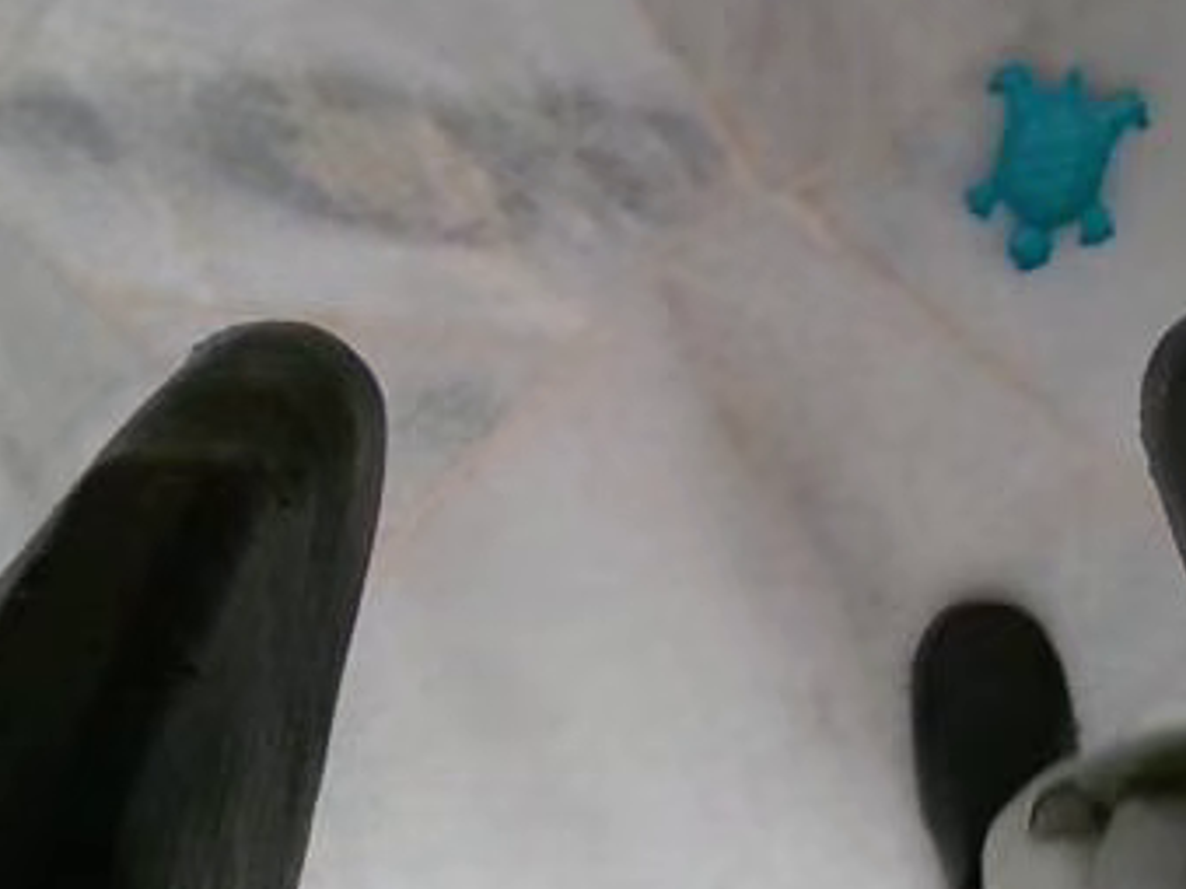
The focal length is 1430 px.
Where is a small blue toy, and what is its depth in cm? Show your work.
Location: (1051, 162)
Opposite edges: (1016, 269), (1078, 72)
Span in pixels = √((1078 - 1016)² + (269 - 72)²) = 207 px
Physical span ≈ 9.2 cm
Distance = focal length · physical span / span in pixels = 1430 · 9.2 / 207 = 63.6 cm
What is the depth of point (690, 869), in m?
0.637
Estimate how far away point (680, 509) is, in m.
0.650
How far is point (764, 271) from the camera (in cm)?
65.4
